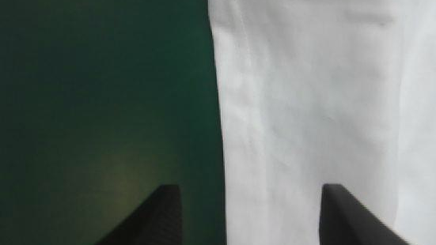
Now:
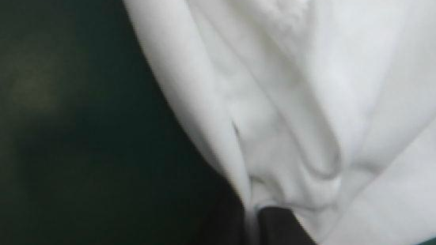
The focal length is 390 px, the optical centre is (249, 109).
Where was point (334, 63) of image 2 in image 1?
out of view
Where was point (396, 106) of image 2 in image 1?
out of view
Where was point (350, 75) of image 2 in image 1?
out of view
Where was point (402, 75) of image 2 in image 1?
out of view
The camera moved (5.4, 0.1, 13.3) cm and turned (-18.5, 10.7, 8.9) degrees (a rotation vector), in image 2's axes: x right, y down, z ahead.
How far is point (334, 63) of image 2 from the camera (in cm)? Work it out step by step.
Same point in image 1: out of view, so can't triangulate
Depth ≈ 10.8 cm
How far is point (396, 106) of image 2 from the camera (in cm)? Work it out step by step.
Same point in image 1: out of view, so can't triangulate
Depth ≈ 11.6 cm
